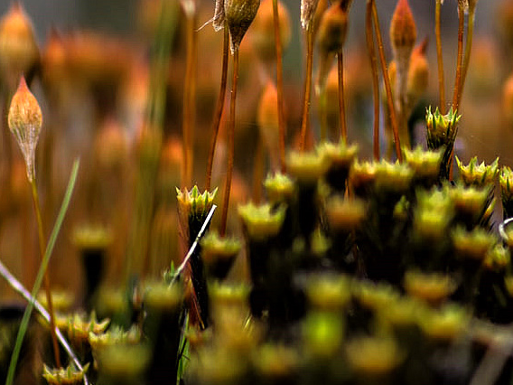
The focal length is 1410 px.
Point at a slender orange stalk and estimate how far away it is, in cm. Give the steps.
Position in the image: (28, 143)
Edges: (21, 78), (58, 366)
Apparent size = sqrt((58 - 21)^2 + (366 - 78)^2) = 290 px
Real size ≈ 2.2 cm
Depth = focal length * real size / apparent size = 1410 * 2.2 / 290 = 10.7 cm
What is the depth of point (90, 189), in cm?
14.7
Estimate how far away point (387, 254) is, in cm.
9.3
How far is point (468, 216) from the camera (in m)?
0.094
